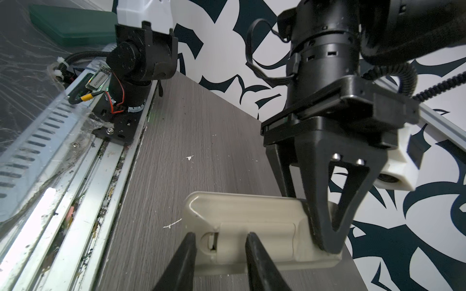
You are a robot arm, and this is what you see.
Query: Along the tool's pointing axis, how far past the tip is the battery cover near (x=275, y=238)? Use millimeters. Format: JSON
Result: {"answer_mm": 5}
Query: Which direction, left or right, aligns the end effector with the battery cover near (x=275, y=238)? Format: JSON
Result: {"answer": "right"}
